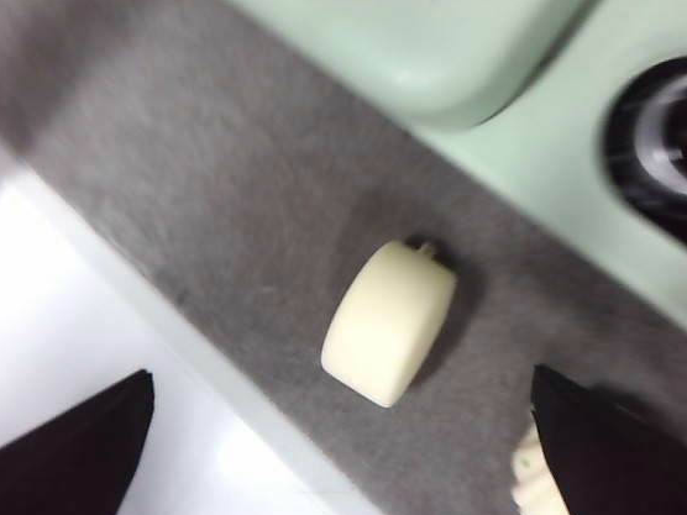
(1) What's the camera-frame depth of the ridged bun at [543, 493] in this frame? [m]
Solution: 0.213 m
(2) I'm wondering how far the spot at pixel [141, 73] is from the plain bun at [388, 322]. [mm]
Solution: 198 mm
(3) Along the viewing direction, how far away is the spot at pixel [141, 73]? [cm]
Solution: 30.1 cm
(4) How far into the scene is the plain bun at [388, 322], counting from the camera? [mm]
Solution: 213 mm
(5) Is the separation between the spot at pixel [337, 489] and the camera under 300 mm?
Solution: yep
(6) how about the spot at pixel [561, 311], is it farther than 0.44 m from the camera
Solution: nope
